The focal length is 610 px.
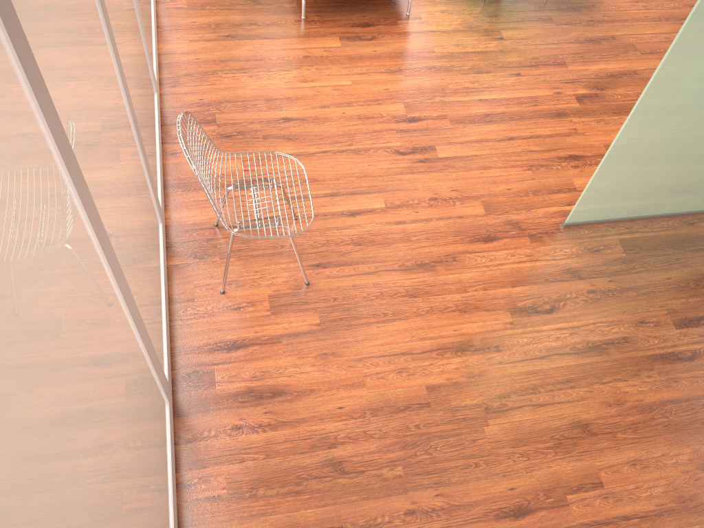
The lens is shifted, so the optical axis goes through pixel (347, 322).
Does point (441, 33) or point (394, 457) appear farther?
point (441, 33)

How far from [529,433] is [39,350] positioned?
2.31 meters

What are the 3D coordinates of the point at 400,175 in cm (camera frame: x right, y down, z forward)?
(32, -89, 366)

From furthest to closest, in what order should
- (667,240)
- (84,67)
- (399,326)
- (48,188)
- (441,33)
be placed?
1. (441,33)
2. (667,240)
3. (399,326)
4. (84,67)
5. (48,188)

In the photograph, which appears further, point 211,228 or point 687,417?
point 211,228

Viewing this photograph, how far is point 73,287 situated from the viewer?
1.43m

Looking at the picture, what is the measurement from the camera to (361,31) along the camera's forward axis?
4.35 meters

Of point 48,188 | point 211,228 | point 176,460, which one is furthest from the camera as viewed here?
point 211,228

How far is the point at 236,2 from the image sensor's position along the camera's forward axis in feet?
14.4

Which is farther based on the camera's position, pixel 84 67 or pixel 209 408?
pixel 209 408

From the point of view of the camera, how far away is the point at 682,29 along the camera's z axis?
2.49 metres

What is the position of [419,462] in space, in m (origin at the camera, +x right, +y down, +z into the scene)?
(0.33, 0.64, 2.77)

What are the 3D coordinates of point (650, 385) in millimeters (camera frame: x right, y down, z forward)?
(1533, 316, 3069)

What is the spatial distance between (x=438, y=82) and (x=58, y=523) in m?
3.79

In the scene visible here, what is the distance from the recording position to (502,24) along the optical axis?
4530mm

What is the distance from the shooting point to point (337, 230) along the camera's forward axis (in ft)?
11.2

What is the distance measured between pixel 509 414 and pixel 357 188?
1579mm

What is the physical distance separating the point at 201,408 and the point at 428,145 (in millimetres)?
2169

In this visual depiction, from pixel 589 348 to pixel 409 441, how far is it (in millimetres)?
1110

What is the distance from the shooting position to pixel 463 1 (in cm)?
464

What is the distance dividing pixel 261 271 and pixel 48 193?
6.30 ft

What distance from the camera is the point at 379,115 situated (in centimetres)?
392

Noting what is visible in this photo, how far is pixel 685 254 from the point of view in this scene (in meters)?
3.53
